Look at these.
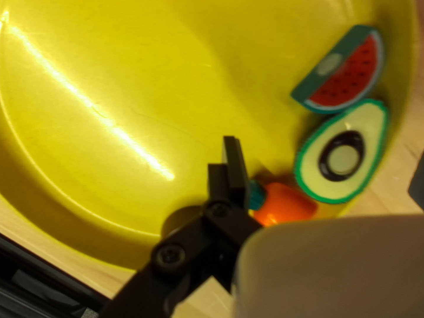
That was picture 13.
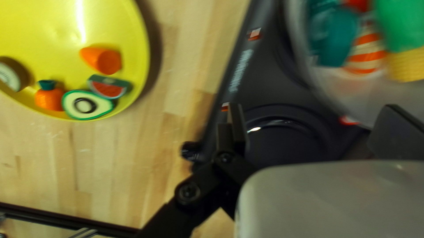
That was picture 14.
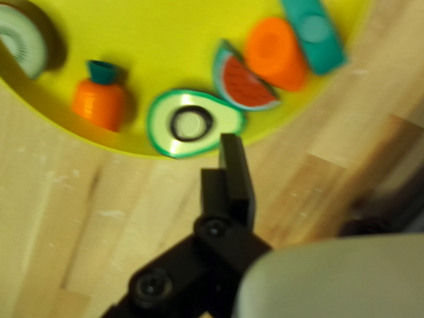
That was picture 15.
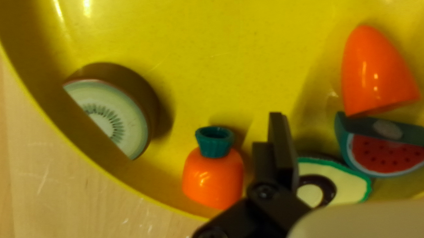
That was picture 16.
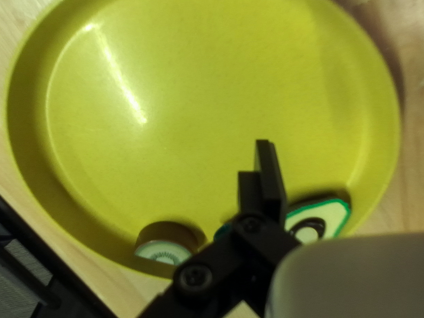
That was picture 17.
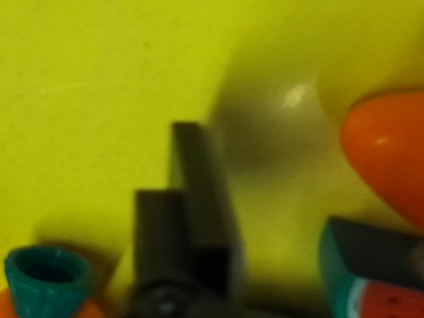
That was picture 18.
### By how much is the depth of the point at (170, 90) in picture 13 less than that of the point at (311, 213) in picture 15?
0.163 metres

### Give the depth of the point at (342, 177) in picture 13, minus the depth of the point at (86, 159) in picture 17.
-0.076 metres

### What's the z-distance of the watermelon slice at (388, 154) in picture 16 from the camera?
roughly 0.164 metres

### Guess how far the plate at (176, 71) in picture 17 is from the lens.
roughly 0.228 metres

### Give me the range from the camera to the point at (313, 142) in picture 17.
roughly 0.250 metres

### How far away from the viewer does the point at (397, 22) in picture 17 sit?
roughly 0.208 metres

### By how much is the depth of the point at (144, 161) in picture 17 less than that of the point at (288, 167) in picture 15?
0.058 metres

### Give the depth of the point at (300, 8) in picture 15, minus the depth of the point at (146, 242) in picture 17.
-0.049 metres

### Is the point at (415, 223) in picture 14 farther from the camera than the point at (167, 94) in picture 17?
no

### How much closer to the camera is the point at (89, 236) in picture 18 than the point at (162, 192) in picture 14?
0.288 metres

